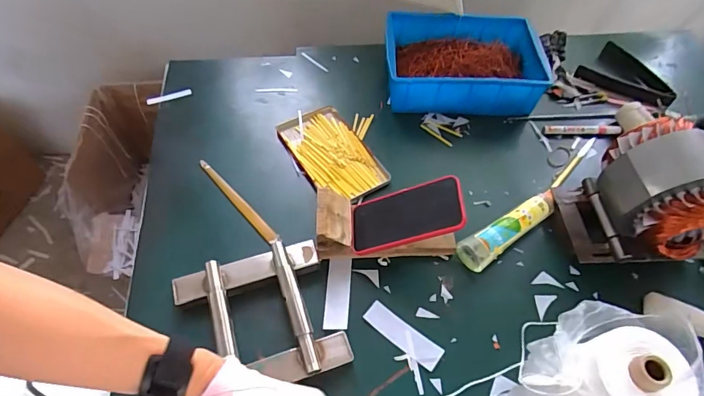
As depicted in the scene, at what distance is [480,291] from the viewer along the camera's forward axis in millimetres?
605

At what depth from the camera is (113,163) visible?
123.3cm

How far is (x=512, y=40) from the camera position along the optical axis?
0.843 metres

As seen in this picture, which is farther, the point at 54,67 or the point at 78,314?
the point at 54,67

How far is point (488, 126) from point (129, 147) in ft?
3.546

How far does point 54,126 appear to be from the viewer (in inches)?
55.40

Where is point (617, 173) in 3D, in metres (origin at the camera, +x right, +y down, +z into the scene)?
(0.351, -0.033, 0.564)

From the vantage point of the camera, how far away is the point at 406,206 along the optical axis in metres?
0.605

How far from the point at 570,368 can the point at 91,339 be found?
431 millimetres

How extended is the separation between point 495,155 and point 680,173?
0.947ft

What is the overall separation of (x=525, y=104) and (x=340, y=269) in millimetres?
458

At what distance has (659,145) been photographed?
52.2 cm

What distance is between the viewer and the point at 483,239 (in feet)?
1.995

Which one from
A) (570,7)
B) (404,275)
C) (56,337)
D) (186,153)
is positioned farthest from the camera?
(570,7)

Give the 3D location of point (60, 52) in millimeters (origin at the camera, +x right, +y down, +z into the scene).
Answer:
(-891, -444, 1304)

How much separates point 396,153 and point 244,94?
30.1 centimetres

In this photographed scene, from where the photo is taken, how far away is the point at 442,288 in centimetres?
60.3

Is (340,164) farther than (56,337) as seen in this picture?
Yes

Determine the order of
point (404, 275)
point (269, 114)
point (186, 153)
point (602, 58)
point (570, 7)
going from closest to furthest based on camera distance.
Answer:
point (404, 275), point (186, 153), point (269, 114), point (602, 58), point (570, 7)

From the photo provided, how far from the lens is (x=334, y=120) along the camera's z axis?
2.492ft

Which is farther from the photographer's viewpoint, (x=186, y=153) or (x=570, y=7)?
(x=570, y=7)

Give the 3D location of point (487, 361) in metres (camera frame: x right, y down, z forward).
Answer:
(0.174, 0.209, 0.547)

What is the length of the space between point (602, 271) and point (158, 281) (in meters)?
0.654
